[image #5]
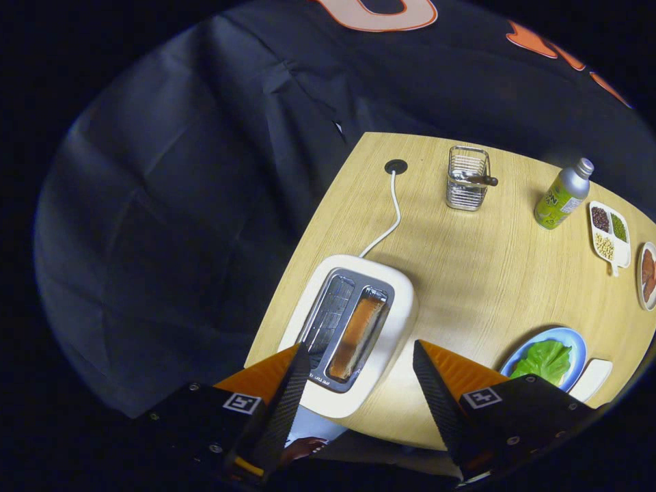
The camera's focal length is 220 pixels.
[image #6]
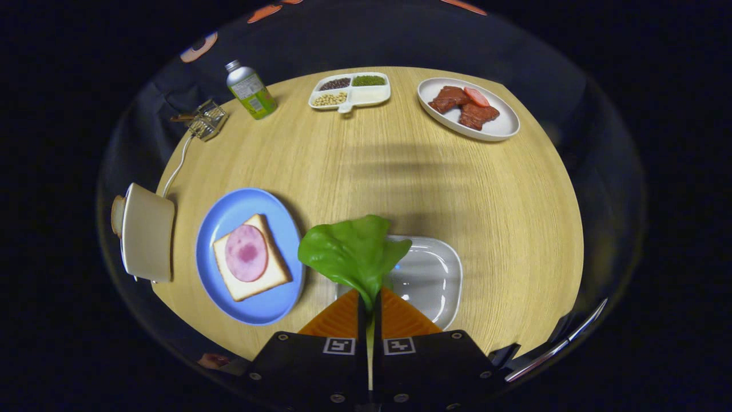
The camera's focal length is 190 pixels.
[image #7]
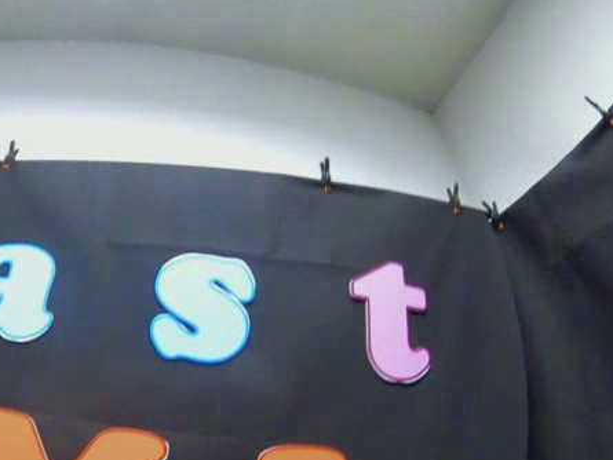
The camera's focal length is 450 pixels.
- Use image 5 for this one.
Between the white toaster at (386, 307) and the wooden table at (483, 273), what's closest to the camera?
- the white toaster
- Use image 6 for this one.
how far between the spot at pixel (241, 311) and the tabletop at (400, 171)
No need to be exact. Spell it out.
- twelve inches
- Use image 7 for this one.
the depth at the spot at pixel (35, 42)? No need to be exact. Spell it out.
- fifty-six inches
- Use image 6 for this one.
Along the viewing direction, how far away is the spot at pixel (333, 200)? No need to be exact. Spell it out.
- nine inches
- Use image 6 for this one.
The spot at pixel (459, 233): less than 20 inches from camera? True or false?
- true
